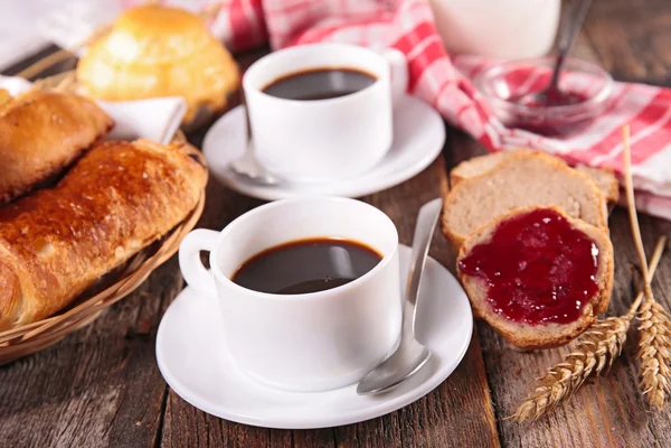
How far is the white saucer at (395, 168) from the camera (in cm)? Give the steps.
Endpoints: (203, 154), (446, 139)
Real span ≈ 15.2 cm
Apparent span = √((446 - 203)² + (154 - 139)²) = 243 px
Focal length ≈ 1280 px
Distance from the camera = focal length × real span / apparent span = 1280 × 15.2 / 243 = 80.1 cm
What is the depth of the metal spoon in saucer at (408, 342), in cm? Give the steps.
Endpoints: (442, 199), (374, 393)
Real span ≈ 10.2 cm
Apparent span = √((442 - 374)² + (393 - 199)²) = 206 px
Distance from the camera = focal length × real span / apparent span = 1280 × 10.2 / 206 = 63.4 cm
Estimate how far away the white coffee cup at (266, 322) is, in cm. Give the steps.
Endpoints: (181, 274), (399, 274)
Real span ≈ 10.6 cm
Apparent span = 399 - 181 = 218 px
Distance from the camera = focal length × real span / apparent span = 1280 × 10.6 / 218 = 62.2 cm
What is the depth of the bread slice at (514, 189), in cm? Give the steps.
Endpoints: (441, 218), (606, 198)
Real span ≈ 9.4 cm
Apparent span = √((606 - 441)² + (218 - 198)²) = 166 px
Distance from the camera = focal length × real span / apparent span = 1280 × 9.4 / 166 = 72.5 cm
